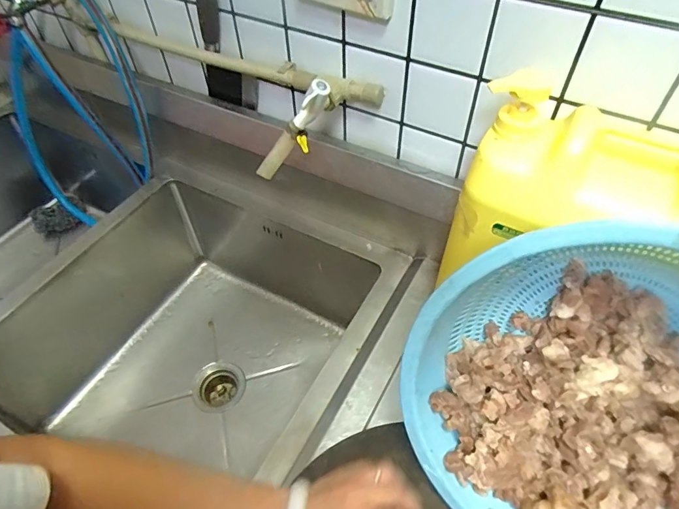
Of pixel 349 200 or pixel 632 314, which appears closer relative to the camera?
pixel 632 314

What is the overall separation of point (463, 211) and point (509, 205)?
6.0 centimetres

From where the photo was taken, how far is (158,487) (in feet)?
1.224

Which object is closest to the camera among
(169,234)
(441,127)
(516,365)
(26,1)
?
(516,365)

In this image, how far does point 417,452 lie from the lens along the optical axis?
48.2cm

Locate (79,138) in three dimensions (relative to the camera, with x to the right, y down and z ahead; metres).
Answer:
(-0.670, -0.299, 1.157)

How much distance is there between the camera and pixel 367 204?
0.783m

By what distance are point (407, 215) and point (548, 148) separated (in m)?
0.301

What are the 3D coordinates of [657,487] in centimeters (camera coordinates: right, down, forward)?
(32.8, 24.0, 45.9)

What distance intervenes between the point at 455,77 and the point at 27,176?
3.970ft

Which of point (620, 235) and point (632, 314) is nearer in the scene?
point (620, 235)

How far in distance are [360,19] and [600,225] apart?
415 millimetres

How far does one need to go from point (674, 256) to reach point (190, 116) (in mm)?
780

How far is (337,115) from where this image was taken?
2.439 feet

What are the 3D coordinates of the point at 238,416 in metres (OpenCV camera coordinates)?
(-0.204, 0.329, 0.908)

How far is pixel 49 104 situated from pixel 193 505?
1.052 m

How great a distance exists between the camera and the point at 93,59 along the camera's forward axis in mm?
884

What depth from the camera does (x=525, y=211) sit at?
0.484 m

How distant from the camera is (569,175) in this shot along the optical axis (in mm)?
458

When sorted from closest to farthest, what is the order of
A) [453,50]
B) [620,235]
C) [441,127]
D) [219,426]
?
1. [620,235]
2. [453,50]
3. [441,127]
4. [219,426]

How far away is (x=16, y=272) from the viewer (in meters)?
1.109

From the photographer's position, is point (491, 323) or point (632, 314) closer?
point (632, 314)

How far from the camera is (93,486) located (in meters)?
0.350
